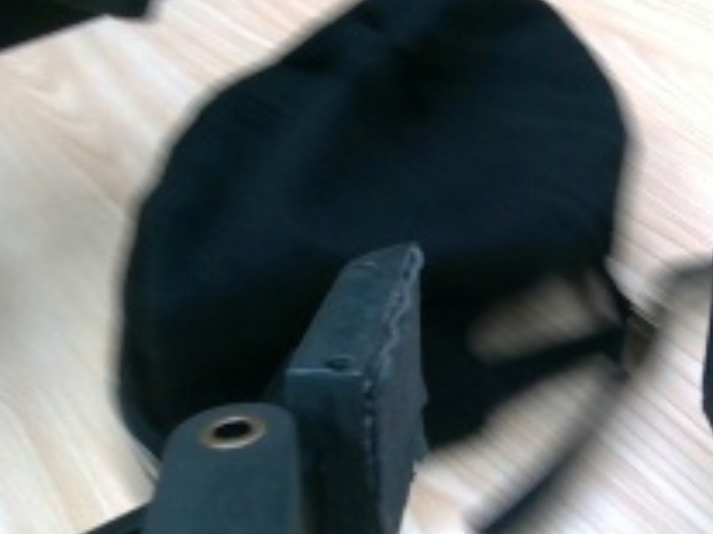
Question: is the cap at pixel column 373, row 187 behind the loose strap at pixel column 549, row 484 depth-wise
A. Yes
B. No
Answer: A

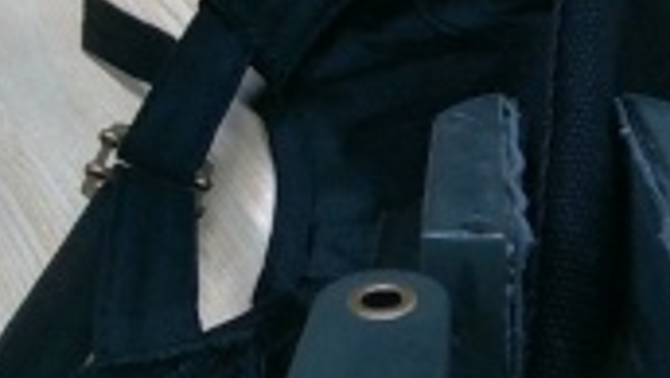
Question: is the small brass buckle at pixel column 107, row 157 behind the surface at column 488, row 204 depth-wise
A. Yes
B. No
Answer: A

